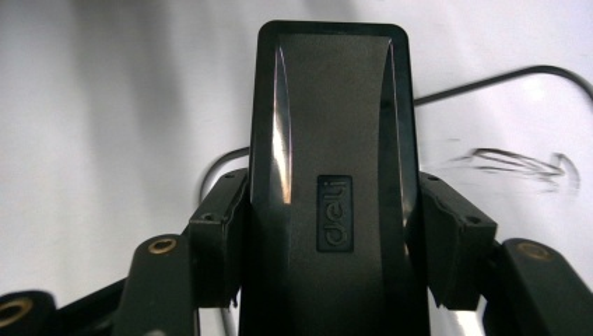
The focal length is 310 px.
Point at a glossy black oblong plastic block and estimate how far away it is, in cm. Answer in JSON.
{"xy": [332, 283], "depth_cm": 7.2}
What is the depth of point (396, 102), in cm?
8.3
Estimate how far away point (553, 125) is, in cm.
12.0
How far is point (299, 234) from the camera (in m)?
0.075
